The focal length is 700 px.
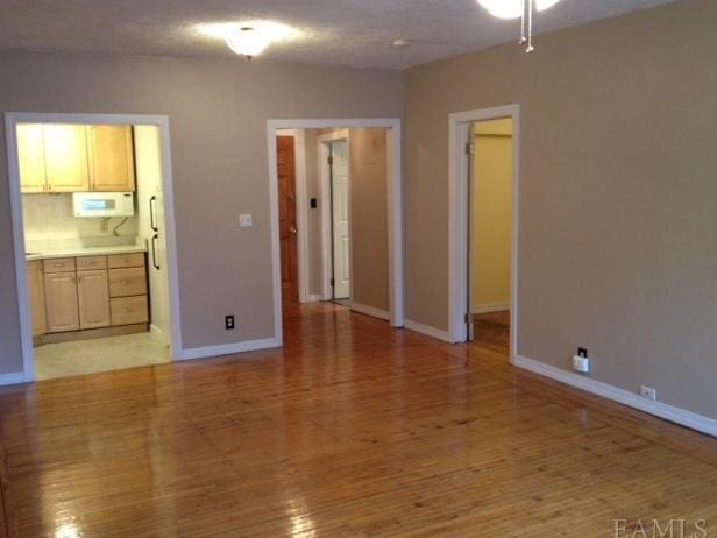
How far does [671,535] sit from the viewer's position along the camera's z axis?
294 centimetres

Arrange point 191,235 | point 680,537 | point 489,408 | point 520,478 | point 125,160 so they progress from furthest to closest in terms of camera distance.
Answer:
1. point 125,160
2. point 191,235
3. point 489,408
4. point 520,478
5. point 680,537

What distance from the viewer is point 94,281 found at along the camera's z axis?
6663mm

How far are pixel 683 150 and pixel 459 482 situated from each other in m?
2.28

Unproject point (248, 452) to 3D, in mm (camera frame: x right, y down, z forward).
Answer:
(-617, 1028, 3894)

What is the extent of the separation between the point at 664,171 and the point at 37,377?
187 inches

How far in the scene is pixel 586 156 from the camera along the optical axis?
4686 mm

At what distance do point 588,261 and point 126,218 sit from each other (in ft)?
15.3

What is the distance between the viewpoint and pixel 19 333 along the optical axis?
5.25 meters

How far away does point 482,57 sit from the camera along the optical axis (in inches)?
219

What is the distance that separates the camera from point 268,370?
5.55 m

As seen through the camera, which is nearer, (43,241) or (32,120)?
(32,120)

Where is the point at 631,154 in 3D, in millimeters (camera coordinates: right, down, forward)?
(1702, -715, 4348)

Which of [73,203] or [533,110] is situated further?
[73,203]

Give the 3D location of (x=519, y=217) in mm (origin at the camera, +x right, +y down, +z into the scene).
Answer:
(1229, -395, 5309)

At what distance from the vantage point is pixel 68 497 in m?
3.36

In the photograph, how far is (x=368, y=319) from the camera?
740 cm

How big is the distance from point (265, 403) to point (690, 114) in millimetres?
3191

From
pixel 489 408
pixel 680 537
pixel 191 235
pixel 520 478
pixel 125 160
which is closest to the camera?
pixel 680 537

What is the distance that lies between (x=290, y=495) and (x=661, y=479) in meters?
1.84

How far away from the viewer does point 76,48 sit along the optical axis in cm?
505

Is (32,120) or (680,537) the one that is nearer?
(680,537)

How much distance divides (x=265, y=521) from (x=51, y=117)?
11.8 ft
